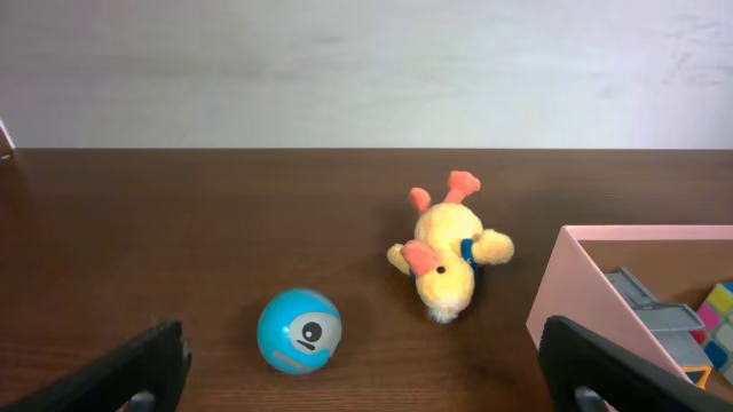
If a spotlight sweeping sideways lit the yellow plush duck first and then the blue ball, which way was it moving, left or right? Left.
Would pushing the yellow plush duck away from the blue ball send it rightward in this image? Yes.
